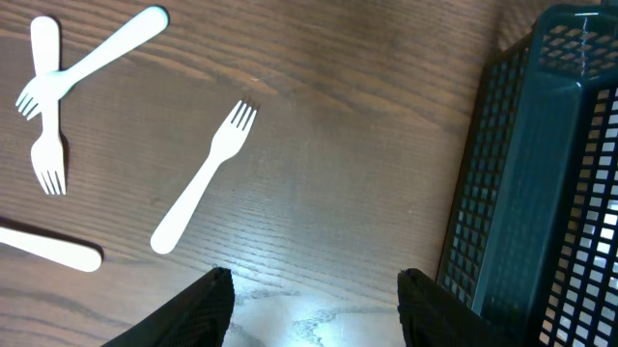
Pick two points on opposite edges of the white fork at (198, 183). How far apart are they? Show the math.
True span: about 16.3 cm
Edges: (154, 250), (250, 107)
Apparent span = sqrt((250 - 154)^2 + (250 - 107)^2) = 172 px
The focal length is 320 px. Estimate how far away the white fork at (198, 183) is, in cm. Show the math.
Distance = focal length * true span / apparent span = 320 * 16.3 / 172 = 30.3 cm
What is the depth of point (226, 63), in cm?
29.1
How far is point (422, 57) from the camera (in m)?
0.299
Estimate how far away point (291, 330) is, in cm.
30.8
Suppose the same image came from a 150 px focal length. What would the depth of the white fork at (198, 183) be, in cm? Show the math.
Distance = focal length * true span / apparent span = 150 * 16.3 / 172 = 14.2 cm
